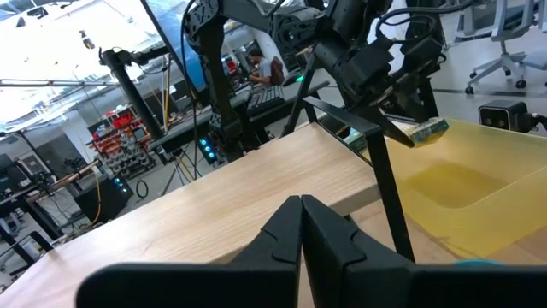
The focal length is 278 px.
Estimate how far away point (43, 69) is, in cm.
369.9
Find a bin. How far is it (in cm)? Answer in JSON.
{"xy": [478, 188], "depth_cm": 32.7}
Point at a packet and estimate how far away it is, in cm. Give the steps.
Location: (425, 130)
Endpoints: (424, 122), (433, 141)
Size in the image = √((433 − 424)² + (141 − 122)²) = 21 px
Real size ≈ 2.9 cm
Distance = focal length × real size ÷ size in the image = 278 × 2.9 ÷ 21 = 38.4 cm
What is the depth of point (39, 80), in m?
3.717
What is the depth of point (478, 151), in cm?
32.6
